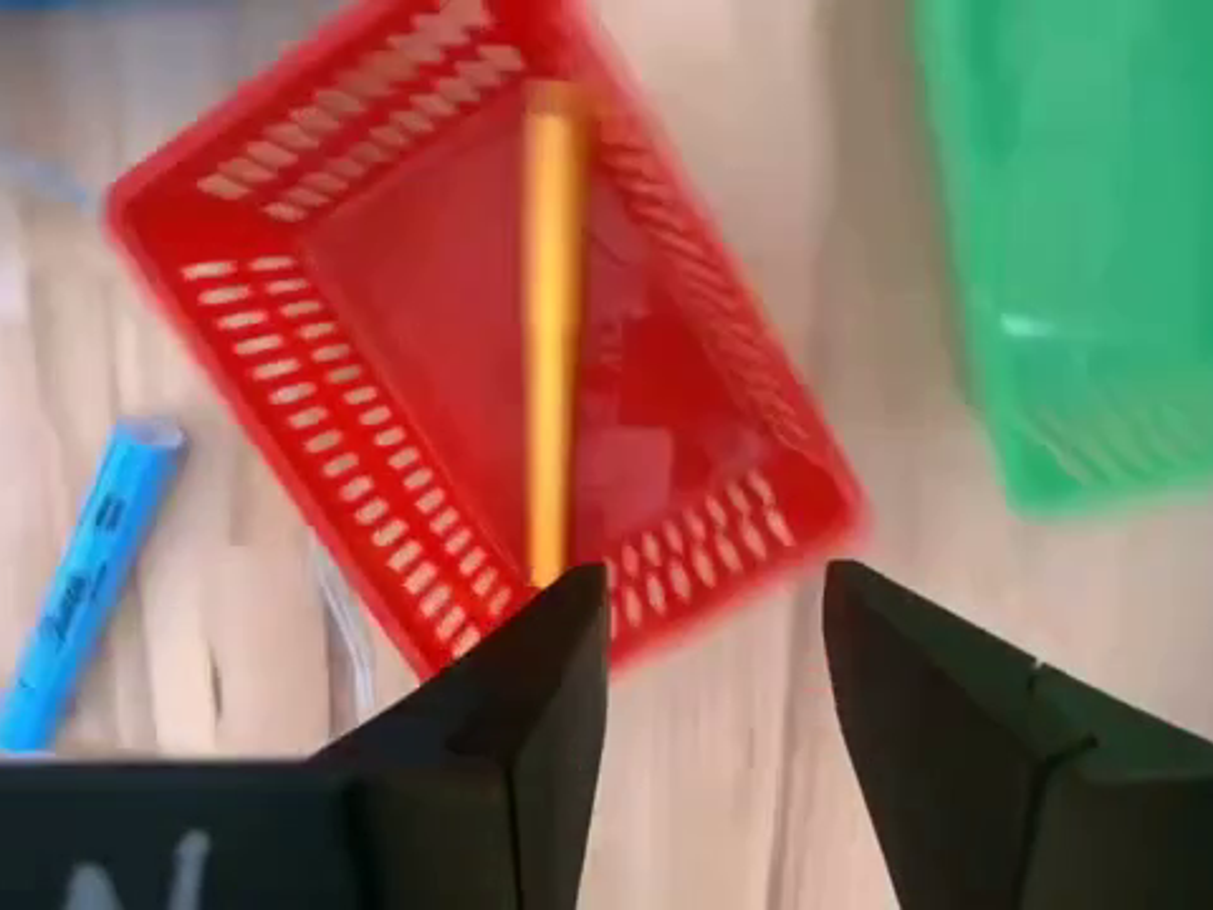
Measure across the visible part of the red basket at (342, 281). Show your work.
Physical size ≈ 11.2 cm
Opposite edges: (277, 470), (700, 213)
Size in pixels = √((700 - 277)² + (470 - 213)²) = 495 px
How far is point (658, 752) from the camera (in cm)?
26.3
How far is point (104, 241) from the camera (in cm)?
23.5
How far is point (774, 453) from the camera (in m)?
0.231
